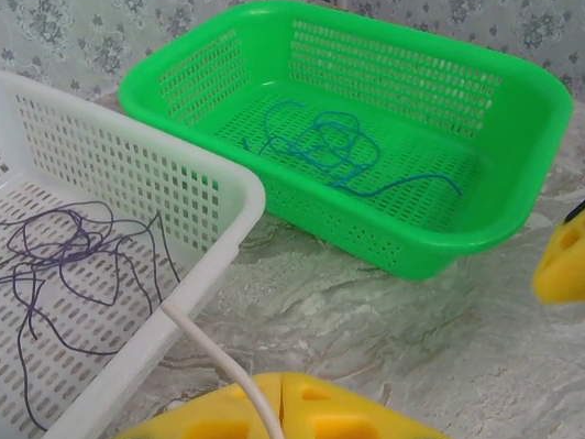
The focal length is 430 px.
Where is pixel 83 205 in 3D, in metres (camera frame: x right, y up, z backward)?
(-0.211, 0.014, -0.425)

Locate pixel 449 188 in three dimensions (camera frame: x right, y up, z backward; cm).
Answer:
(15.8, 3.1, -44.4)

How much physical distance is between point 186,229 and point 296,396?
0.310 meters

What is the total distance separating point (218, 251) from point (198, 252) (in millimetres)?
118

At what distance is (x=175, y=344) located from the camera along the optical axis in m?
0.336

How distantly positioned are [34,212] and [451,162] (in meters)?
0.435

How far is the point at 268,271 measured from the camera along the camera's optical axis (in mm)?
383

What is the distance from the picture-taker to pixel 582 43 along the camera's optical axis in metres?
0.582

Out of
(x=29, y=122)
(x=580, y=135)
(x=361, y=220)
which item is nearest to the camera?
(x=361, y=220)

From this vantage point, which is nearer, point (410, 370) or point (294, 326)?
point (410, 370)

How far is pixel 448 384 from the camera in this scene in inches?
12.45

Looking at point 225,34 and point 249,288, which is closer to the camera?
point 249,288

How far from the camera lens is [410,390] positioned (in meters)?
0.314

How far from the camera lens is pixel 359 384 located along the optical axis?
1.036 feet

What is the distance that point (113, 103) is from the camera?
559 mm

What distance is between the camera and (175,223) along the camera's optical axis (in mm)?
376

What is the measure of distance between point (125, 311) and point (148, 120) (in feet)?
0.539

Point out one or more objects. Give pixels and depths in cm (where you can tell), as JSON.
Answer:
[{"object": "cream cable", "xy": [209, 350]}, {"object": "white basket", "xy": [249, 196], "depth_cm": 29.7}]
